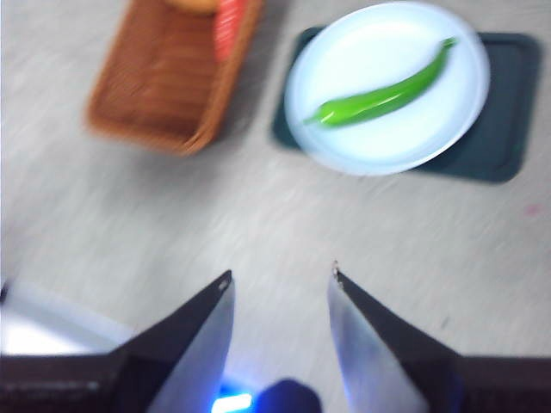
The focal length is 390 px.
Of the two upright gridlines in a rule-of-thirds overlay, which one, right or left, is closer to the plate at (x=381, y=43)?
Right.
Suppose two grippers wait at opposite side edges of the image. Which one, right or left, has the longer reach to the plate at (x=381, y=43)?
Left.
